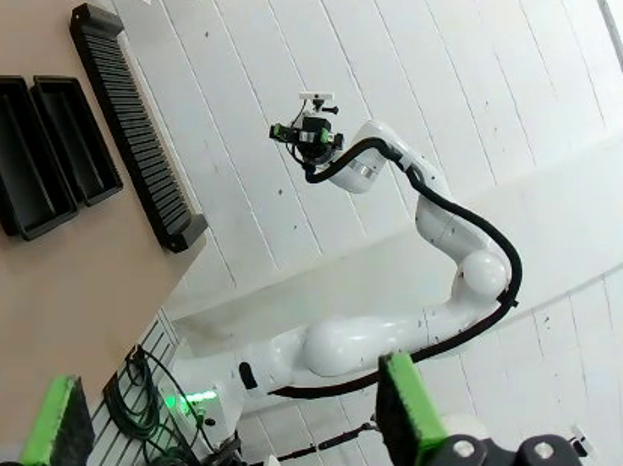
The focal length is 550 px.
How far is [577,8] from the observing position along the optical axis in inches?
79.95

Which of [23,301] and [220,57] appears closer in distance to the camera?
[23,301]

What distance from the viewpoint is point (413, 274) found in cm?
218.1

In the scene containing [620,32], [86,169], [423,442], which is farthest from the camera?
[620,32]

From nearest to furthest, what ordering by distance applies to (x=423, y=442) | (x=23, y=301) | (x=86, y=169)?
(x=423, y=442) → (x=23, y=301) → (x=86, y=169)

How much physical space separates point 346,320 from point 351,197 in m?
1.149

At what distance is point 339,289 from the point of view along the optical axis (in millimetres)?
2204

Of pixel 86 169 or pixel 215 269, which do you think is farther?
pixel 215 269

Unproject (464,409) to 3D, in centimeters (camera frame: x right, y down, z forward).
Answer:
(73.6, 83.5, 242.8)

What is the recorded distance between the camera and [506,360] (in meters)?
2.352

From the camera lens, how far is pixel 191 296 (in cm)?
228.8

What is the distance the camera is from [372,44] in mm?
2060

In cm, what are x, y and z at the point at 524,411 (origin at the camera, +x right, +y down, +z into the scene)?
(105.0, 86.6, 242.6)

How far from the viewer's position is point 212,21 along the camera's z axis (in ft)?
6.682

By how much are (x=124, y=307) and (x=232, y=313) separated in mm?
1540

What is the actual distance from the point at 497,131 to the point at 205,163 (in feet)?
3.976

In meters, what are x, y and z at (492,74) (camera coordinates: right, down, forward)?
(0.760, -0.640, 2.098)

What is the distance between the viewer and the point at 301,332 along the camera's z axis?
1089mm

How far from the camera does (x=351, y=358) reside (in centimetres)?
103.2

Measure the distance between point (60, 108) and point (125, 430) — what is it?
1.763ft

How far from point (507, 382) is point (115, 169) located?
216.6 centimetres

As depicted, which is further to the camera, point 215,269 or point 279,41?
point 215,269

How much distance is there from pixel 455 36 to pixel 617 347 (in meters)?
1.665
